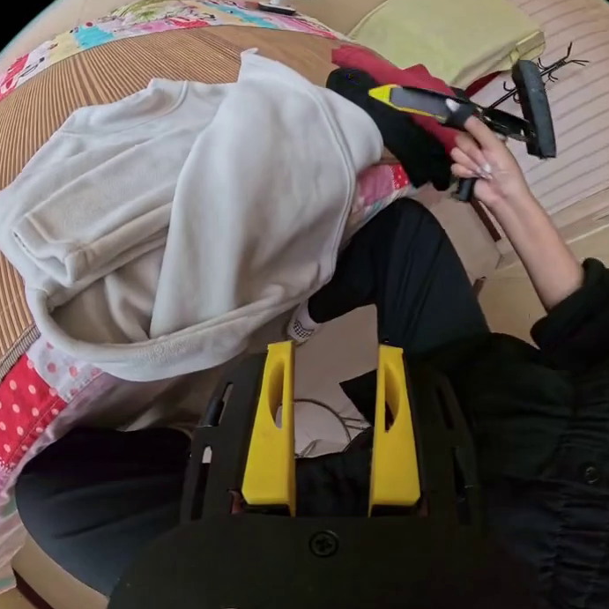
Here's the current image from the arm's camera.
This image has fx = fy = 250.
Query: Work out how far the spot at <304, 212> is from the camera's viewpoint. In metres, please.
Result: 0.296 metres
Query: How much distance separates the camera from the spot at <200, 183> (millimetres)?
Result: 237 millimetres
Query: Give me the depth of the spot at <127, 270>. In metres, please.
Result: 0.192 metres
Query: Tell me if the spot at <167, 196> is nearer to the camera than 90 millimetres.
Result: no
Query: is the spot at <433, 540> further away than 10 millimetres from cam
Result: yes
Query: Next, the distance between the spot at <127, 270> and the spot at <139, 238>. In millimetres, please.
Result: 29 millimetres
